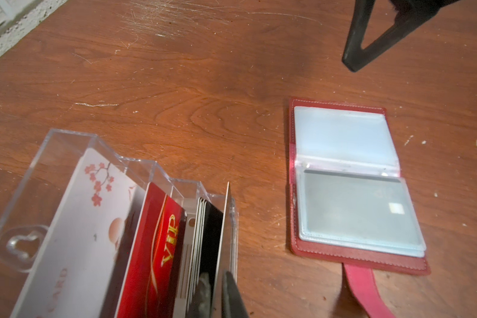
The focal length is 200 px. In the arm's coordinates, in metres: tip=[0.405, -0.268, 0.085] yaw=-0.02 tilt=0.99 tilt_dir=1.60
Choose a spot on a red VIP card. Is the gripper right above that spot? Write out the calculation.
Red VIP card: pixel (144, 289)
Where the gripper would land: (221, 286)
Error right in the picture ≈ -0.036 m
Error up in the picture ≈ -0.002 m
Picture right, in the arm's axes = (cos(yaw), sin(yaw)) = (cos(-0.02), sin(-0.02)) = (1.000, -0.020)
Picture up, in the arm's axes = (-sin(yaw), cos(yaw)) = (0.020, 1.000)
Move = error right × picture right + error up × picture up = -0.036 × (1.000, -0.020) + (-0.002) × (0.020, 1.000) = (-0.036, -0.001) m
Target = tip + move = (0.405, -0.268) + (-0.036, -0.001) = (0.369, -0.269) m
Length of the move = √((-0.036)² + (-0.001)²) = 0.036 m
Lined up (within 0.02 m)? 0.036 ≥ 0.02, so no
